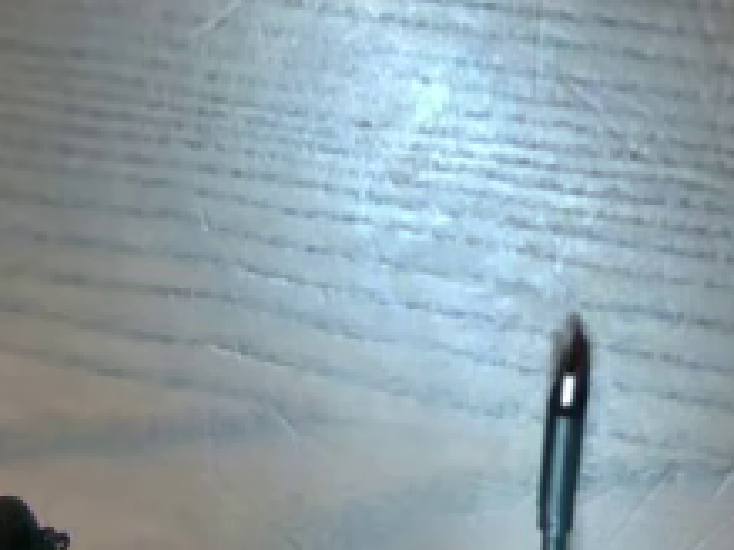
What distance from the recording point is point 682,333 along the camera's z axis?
0.184 m

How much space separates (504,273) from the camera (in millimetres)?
184

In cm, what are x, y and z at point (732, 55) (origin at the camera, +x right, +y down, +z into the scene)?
(5.4, -3.2, 15.2)

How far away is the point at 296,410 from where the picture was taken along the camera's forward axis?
0.700 feet

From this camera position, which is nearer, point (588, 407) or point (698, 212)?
point (698, 212)

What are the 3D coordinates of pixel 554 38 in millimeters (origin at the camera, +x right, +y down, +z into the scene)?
(28, -35, 157)

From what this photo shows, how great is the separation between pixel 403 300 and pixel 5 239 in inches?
2.76

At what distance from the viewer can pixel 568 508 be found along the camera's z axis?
0.213m

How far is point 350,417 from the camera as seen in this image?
0.212 metres

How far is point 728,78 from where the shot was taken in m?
0.154

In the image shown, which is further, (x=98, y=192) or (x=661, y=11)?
(x=98, y=192)

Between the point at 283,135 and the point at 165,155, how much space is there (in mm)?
21

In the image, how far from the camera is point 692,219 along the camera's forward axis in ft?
0.557

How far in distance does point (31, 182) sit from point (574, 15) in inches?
3.79

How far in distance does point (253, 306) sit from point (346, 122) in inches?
1.70

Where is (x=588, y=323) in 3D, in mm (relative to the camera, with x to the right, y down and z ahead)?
(39, 8, 187)

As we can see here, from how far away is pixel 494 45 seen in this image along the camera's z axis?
0.160 meters

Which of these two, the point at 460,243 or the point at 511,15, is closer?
the point at 511,15

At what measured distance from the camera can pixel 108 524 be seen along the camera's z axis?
244 millimetres
